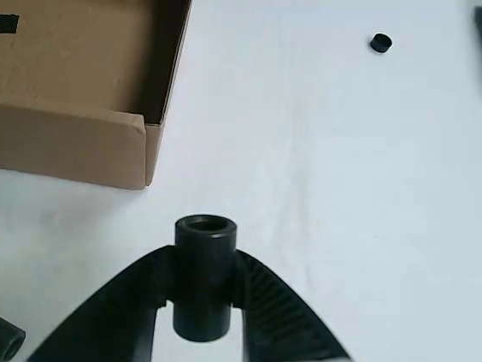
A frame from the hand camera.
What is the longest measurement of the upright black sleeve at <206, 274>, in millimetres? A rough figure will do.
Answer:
about 44 millimeters
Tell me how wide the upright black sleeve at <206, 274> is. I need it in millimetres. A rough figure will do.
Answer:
about 20 millimeters
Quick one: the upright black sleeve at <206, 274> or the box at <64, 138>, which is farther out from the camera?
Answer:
the box
